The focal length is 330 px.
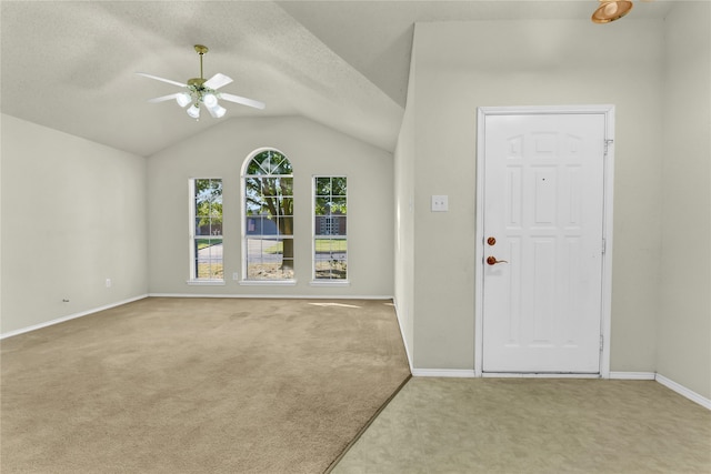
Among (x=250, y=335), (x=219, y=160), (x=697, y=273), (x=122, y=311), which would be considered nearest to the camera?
(x=697, y=273)

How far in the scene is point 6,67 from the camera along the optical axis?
312 cm

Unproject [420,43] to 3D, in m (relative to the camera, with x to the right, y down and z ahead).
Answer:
(0.49, -1.47, 2.53)

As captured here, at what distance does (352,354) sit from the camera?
3.12m

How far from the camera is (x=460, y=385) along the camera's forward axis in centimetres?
243

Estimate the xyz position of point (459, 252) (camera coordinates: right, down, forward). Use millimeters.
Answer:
(804, 120, 2570)

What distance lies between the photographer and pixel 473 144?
2.54m

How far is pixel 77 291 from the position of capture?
4570mm

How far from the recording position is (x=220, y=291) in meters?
5.80

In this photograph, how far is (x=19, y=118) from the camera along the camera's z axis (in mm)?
3826

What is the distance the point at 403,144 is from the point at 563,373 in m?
2.62

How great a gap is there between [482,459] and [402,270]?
2.29m

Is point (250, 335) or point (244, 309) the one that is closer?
point (250, 335)

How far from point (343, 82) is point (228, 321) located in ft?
10.5

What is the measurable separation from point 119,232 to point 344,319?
154 inches

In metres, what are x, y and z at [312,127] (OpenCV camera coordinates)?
(-0.73, -1.89, 5.70)

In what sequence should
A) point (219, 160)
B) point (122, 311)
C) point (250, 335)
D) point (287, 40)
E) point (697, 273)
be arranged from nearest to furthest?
point (697, 273) → point (287, 40) → point (250, 335) → point (122, 311) → point (219, 160)

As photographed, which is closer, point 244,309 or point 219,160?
point 244,309

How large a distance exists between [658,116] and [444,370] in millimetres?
2496

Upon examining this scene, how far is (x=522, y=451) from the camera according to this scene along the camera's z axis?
5.60 ft

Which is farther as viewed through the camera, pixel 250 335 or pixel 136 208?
pixel 136 208

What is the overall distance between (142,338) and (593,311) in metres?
4.31

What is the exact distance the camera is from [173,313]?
4.69 meters
